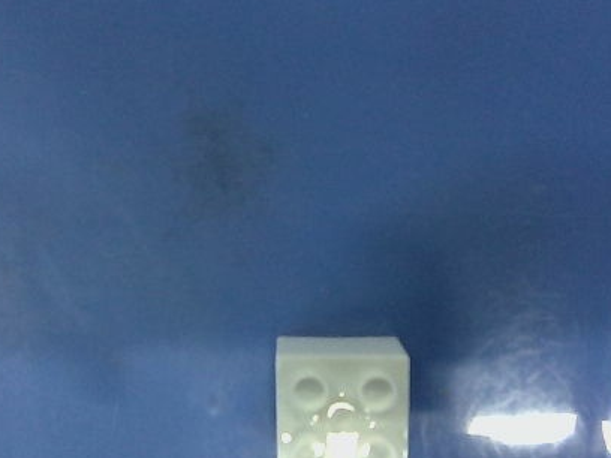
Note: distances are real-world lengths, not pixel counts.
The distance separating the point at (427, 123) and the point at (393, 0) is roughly 1.2 inches.
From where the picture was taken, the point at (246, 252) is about 7.3 inches away.
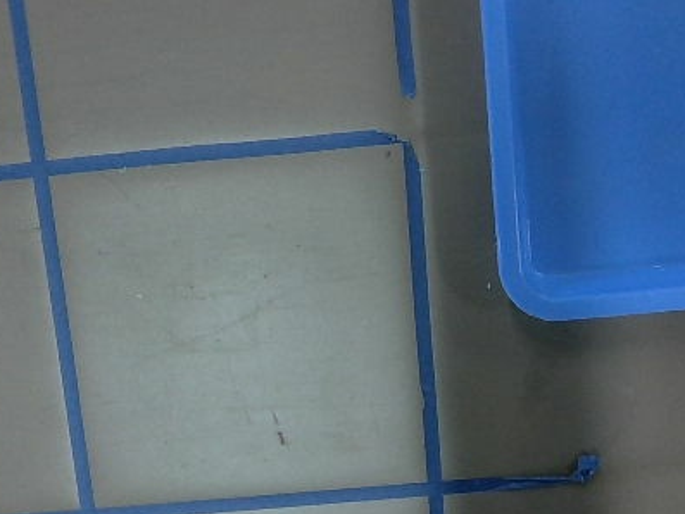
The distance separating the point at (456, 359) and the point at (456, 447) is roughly 2.4 inches.
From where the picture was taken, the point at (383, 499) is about 21.5 inches away.
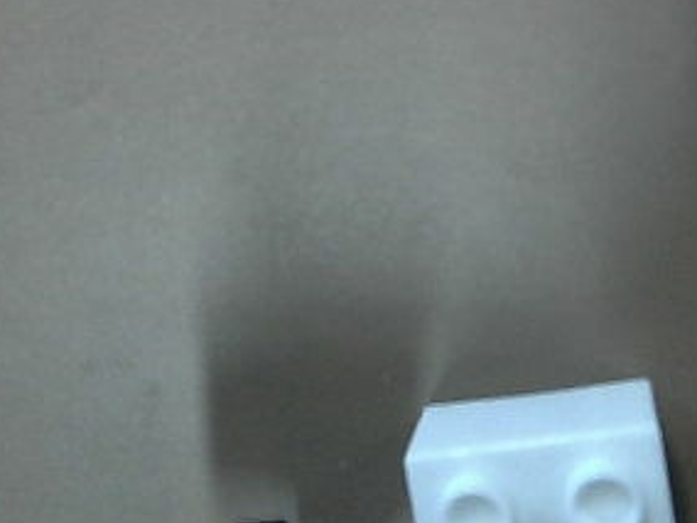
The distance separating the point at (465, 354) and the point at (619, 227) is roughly 1.2 inches.
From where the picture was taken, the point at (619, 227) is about 6.3 inches away.
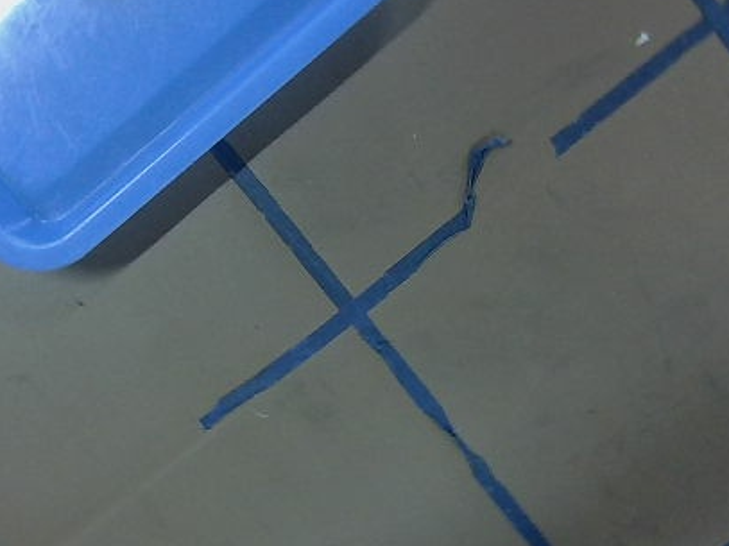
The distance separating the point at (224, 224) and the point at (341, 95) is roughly 3.5 inches.
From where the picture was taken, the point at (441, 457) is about 17.9 inches away.
